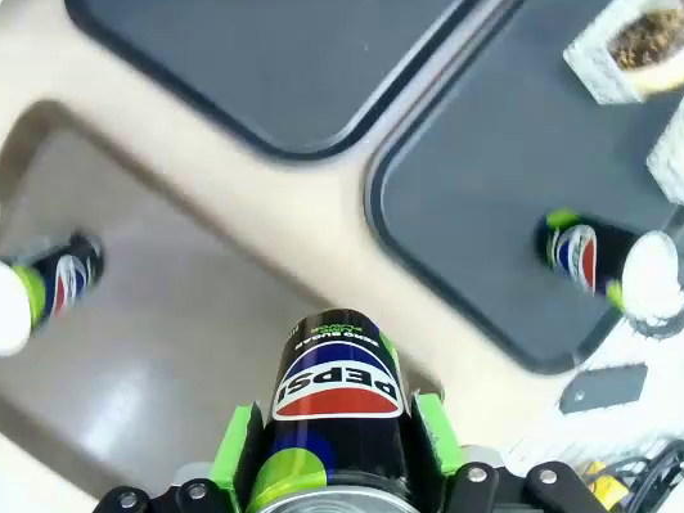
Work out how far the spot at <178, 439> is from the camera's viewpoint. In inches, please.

Around 14.1in.

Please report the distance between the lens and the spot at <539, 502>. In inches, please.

Around 3.4in.

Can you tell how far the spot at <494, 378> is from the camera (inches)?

Around 15.0in.

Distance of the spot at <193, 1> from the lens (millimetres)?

Around 281mm.

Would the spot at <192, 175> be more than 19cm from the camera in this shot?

Yes.

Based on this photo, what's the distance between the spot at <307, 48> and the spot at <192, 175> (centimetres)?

Around 11.9cm.

